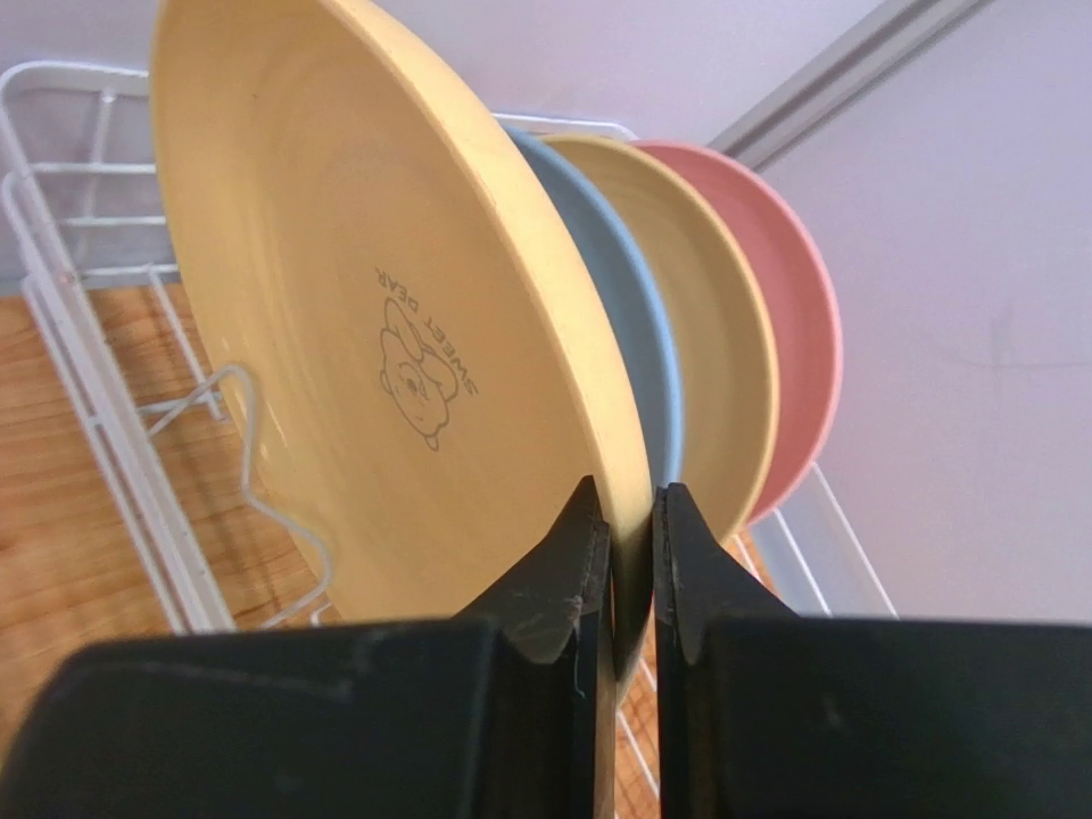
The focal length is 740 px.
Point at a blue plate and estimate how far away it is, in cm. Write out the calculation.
Pixel: (617, 265)
Edge pixels: (560, 155), (682, 448)
Span in the image = sqrt((682 - 560)^2 + (448 - 155)^2) = 317 px
Physical span ≈ 9.1 cm
Distance = focal length * physical span / span in the image = 740 * 9.1 / 317 = 21.2 cm
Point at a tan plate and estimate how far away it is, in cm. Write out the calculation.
Pixel: (697, 263)
Edge pixels: (623, 143), (761, 487)
Span in the image = sqrt((761 - 623)^2 + (487 - 143)^2) = 371 px
Physical span ≈ 14.0 cm
Distance = focal length * physical span / span in the image = 740 * 14.0 / 371 = 27.9 cm
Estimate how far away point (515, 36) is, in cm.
31.6
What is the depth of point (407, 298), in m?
0.167
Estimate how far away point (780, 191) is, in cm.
51.5
